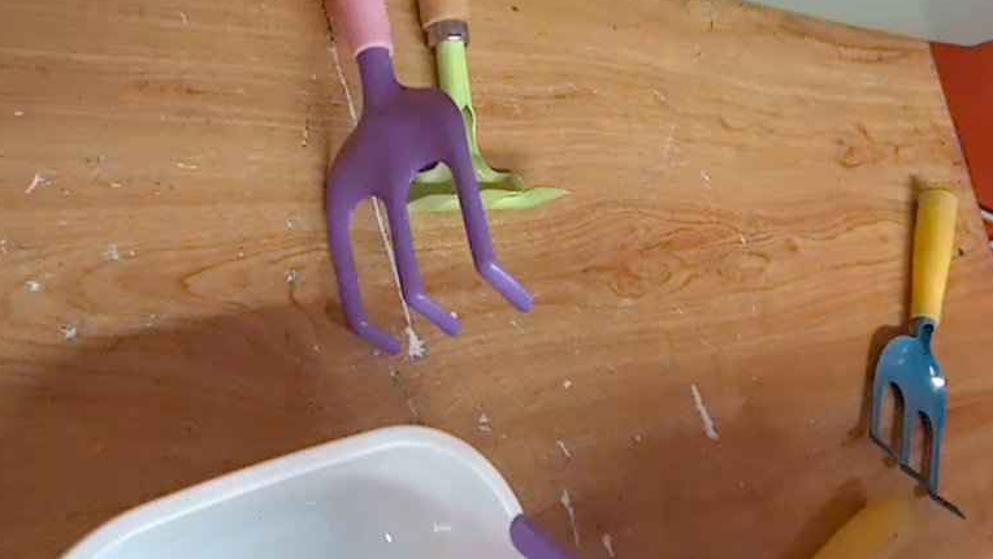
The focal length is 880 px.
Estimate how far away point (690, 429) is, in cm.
43.4
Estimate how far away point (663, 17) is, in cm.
51.9
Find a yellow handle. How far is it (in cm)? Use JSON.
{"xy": [932, 239], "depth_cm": 60.4}
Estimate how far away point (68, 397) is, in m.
0.275
